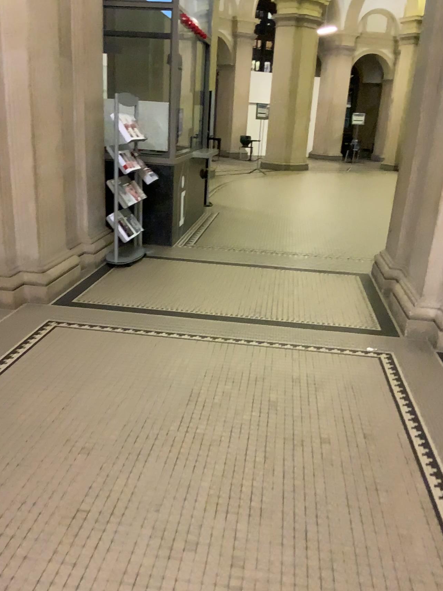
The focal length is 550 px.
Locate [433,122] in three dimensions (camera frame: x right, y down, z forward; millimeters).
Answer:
(1575, -1283, 4090)

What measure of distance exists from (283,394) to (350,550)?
1.18 meters

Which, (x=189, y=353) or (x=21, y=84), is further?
(x=21, y=84)

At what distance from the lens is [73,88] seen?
15.9ft

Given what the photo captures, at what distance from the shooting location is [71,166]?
4876mm

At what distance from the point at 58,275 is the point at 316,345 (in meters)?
2.21

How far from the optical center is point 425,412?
2.96 meters

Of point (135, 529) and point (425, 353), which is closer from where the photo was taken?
point (135, 529)

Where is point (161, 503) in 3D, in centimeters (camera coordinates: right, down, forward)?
(-24, 82, 217)

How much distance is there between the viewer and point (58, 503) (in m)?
2.13

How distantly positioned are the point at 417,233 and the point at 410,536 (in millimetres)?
2624

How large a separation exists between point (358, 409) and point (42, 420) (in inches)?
65.0

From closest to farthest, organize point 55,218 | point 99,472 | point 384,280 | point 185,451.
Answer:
1. point 99,472
2. point 185,451
3. point 55,218
4. point 384,280

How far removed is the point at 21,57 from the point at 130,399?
8.33ft

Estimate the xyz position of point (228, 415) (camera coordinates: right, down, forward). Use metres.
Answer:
(0.04, 0.62, 2.85)

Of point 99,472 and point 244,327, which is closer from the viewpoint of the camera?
point 99,472

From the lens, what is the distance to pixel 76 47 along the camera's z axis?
480cm

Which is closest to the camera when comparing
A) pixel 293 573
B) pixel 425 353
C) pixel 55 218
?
pixel 293 573

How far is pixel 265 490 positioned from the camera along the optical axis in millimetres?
2279

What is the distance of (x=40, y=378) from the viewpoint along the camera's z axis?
310 centimetres

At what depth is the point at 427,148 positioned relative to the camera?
4115 mm

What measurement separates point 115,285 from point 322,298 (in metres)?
1.80

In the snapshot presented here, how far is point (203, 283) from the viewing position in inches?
195
